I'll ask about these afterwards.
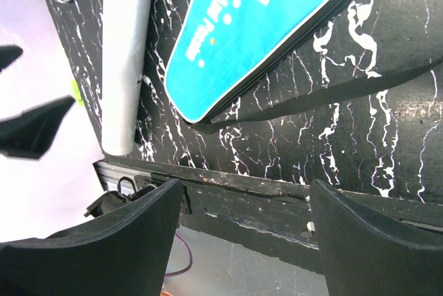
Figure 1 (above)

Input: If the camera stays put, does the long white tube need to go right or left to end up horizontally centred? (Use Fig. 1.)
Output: right
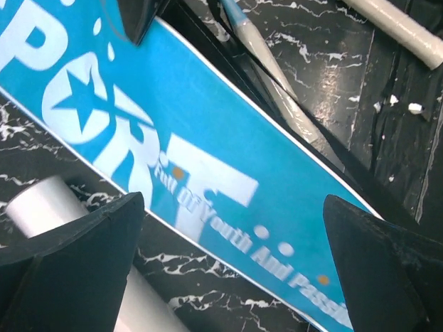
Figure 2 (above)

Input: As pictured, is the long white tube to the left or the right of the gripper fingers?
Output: right
